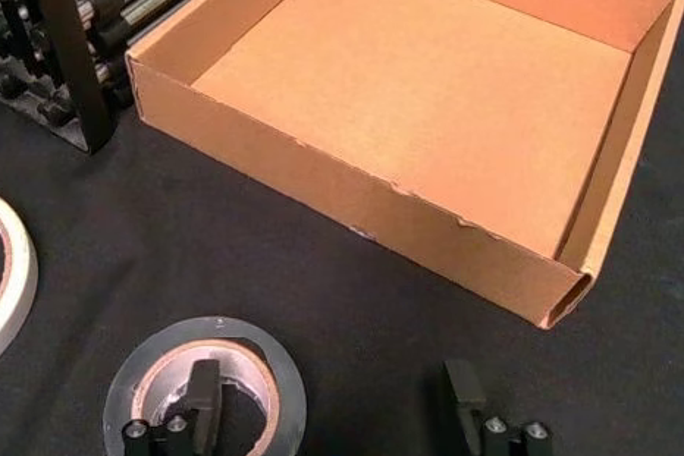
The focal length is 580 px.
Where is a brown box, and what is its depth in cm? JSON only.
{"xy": [444, 82], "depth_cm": 30.0}
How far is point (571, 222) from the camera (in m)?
0.25
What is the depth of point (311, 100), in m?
0.29
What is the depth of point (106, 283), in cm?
22.2
